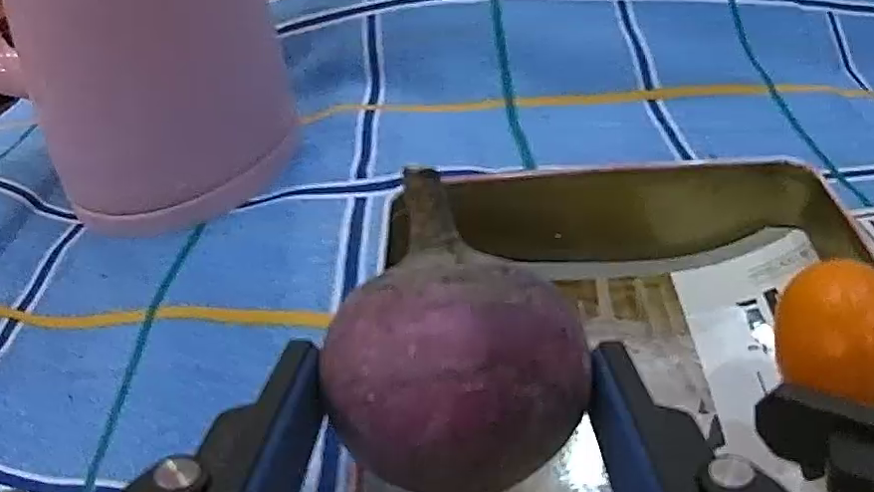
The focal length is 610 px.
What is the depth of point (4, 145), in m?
0.299
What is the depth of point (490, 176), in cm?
20.1
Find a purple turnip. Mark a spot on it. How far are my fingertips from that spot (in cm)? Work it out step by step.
Where the fingertips would meet: pixel (453, 360), depth: about 13.1 cm
Purple turnip: pixel (458, 359), depth: about 9.5 cm
Forward = object depth - fingertip depth = 9.5 - 13.1 = -3.6 cm
Right of the fingertips: about 0.1 cm
Down from the fingertips: about -1.0 cm
Straight-line distance = sqrt(forward^2 + right^2 + down^2) = sqrt((-3.6)^2 + 0.1^2 + (-1.0)^2) = 3.7 cm
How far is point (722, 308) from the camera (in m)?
0.197
